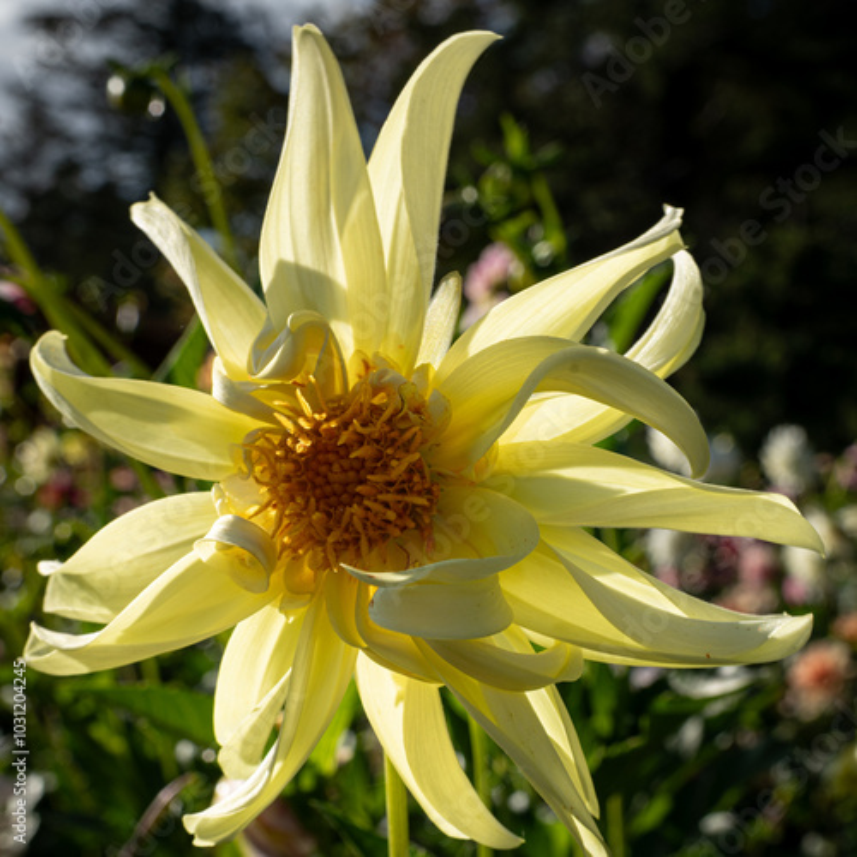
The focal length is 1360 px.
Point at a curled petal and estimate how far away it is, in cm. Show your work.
Location: (638, 496)
Opposite edges: (497, 468), (816, 533)
Size in the image = sqrt((816 - 497)^2 + (533 - 468)^2) = 326 px
True size ≈ 6.0 cm
Depth = focal length * true size / size in the image = 1360 * 6.0 / 326 = 25.0 cm
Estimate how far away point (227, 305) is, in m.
0.266
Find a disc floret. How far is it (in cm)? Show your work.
Location: (345, 472)
Opposite edges: (276, 544), (420, 395)
Size in the image = sqrt((420 - 276)^2 + (544 - 395)^2) = 207 px
True size ≈ 4.0 cm
Depth = focal length * true size / size in the image = 1360 * 4.0 / 207 = 26.3 cm
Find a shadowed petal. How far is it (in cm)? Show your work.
Location: (554, 371)
Opposite edges: (437, 388), (691, 408)
Size in the image = sqrt((691 - 437)^2 + (408 - 388)^2) = 255 px
True size ≈ 4.5 cm
Depth = focal length * true size / size in the image = 1360 * 4.5 / 255 = 24.0 cm
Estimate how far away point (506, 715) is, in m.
0.243
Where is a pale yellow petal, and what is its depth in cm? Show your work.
Location: (417, 184)
Opposite edges: (400, 369), (448, 40)
Size in the image = sqrt((448 - 400)^2 + (369 - 40)^2) = 332 px
True size ≈ 6.3 cm
Depth = focal length * true size / size in the image = 1360 * 6.3 / 332 = 25.8 cm
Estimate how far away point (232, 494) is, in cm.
26.4
